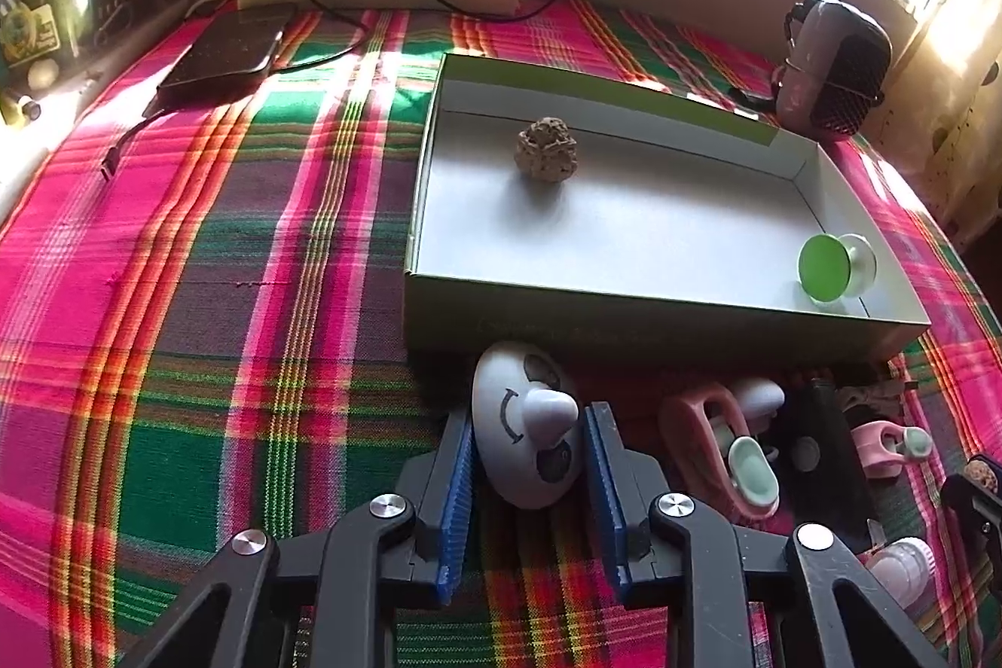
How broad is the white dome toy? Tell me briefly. Looks like 1.0in.
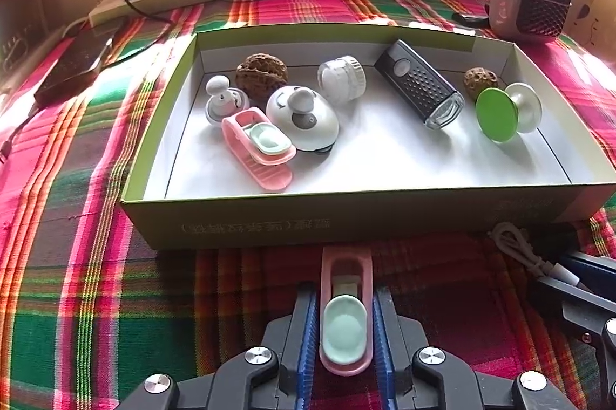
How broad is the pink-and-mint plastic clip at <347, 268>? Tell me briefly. Looks like 0.7in.
